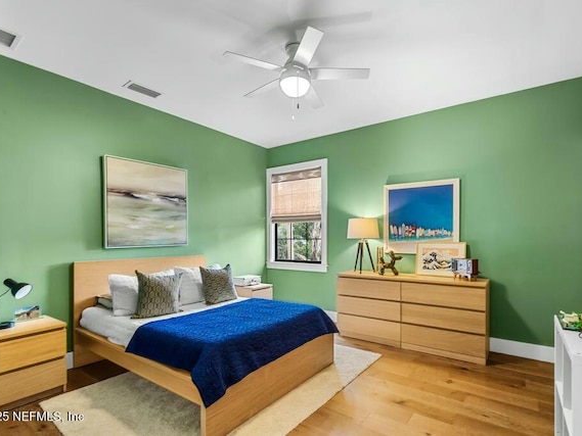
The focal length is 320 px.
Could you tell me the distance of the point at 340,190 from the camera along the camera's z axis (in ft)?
15.0

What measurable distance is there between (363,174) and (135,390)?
3.50m

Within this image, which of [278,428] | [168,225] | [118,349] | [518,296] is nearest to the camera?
[278,428]

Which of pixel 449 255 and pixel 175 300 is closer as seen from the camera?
pixel 175 300

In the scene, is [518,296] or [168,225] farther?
[168,225]

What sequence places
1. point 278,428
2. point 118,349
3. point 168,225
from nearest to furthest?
point 278,428, point 118,349, point 168,225

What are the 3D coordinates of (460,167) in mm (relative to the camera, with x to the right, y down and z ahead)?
(1954, -576, 3631)

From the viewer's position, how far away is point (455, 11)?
2.15 meters

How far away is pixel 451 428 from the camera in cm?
210

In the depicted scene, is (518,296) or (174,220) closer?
(518,296)

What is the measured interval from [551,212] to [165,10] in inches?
150

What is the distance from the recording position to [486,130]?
11.4ft

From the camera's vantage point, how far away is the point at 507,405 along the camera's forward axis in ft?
7.70

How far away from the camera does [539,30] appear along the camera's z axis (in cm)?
234

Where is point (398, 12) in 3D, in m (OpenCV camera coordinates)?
(0.74, -1.41, 2.17)

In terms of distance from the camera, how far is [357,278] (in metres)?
3.88

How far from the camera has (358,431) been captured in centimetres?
210

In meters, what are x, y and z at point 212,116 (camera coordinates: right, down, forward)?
(-1.00, -1.29, 4.09)

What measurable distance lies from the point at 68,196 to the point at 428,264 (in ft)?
12.8

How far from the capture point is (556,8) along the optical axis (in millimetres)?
2128

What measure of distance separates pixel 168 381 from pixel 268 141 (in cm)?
370

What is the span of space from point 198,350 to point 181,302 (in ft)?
4.49

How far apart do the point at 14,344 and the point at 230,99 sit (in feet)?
9.55
